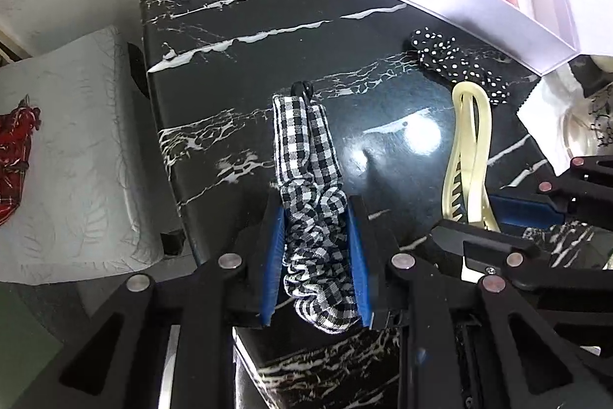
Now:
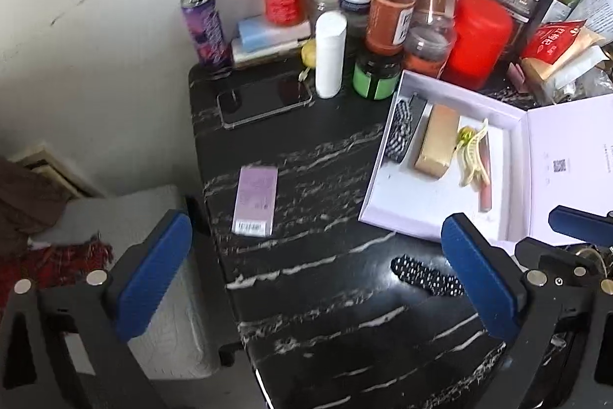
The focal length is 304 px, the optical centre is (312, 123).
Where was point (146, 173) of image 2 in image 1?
[86, 22]
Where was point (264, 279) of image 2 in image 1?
[208, 51]
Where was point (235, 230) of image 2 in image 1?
out of view
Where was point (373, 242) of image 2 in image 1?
[376, 11]
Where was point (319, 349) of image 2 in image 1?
hidden
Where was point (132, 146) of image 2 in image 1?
out of view
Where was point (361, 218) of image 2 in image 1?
out of view
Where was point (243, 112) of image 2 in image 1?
out of view
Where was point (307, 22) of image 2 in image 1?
out of view
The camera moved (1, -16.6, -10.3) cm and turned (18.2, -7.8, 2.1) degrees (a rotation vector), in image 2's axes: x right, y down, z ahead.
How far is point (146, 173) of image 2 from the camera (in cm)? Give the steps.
Same point in image 1: (86, 22)
Lens distortion: too large to triangulate
Depth by eye ≈ 74.4 cm
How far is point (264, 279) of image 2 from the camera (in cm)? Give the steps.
Same point in image 1: (208, 51)
Lens distortion: too large to triangulate
Depth by eye ≈ 32.6 cm
